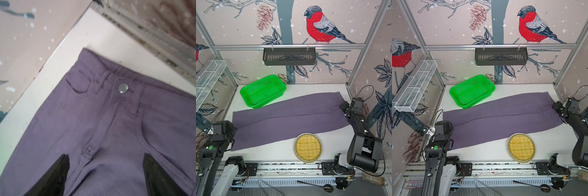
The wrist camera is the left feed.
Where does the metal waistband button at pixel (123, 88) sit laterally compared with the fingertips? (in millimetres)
The horizontal offset in the image from the tool tip to the metal waistband button at pixel (123, 88) is 34 millimetres to the right.
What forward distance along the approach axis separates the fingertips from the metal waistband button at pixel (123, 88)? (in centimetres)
The fingertips would come level with the metal waistband button at pixel (123, 88) after a forward move of 13 centimetres.
